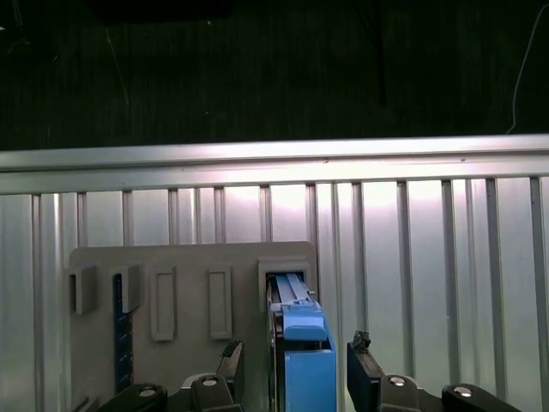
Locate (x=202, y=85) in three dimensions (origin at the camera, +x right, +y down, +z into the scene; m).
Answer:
(-0.227, -0.393, 1.068)

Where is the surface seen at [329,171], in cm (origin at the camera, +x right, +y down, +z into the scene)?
(4.8, -3.3, 29.3)

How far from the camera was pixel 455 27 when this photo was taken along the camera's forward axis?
110.1 cm

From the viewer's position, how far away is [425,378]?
0.953 feet

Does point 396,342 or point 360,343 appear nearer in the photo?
point 360,343

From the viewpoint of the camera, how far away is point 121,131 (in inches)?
41.90

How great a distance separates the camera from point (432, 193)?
11.59 inches

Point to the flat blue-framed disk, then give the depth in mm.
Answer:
(306, 347), 137 mm

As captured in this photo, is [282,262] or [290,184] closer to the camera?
[282,262]

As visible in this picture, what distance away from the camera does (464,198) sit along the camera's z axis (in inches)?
11.60

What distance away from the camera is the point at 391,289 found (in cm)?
29.1

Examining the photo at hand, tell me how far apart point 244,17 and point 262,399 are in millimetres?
1111

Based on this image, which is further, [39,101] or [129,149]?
[39,101]

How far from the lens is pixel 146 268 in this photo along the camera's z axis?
27.8 centimetres

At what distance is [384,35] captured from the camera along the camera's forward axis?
1089 millimetres

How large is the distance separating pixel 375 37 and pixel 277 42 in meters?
0.317

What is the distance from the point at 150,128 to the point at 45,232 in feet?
2.783

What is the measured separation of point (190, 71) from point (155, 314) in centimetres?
96.7
